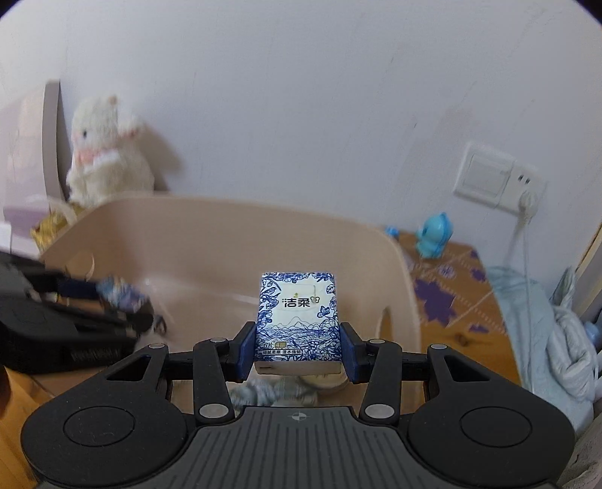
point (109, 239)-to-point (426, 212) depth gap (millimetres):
170
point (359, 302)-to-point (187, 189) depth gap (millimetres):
214
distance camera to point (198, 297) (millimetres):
299
